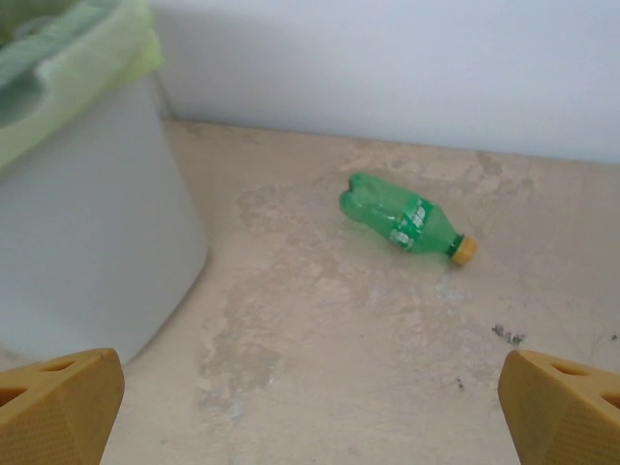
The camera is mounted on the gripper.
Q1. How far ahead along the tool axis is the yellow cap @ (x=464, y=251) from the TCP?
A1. Estimated 296mm.

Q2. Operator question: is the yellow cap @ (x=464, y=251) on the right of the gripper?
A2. Yep

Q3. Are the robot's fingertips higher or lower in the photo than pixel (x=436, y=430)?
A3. The robot's fingertips are higher in the photo.

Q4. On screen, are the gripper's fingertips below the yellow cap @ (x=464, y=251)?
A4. Yep.

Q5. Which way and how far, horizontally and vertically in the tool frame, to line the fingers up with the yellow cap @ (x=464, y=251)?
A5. It's 168mm right and 136mm down in the gripper's frame.

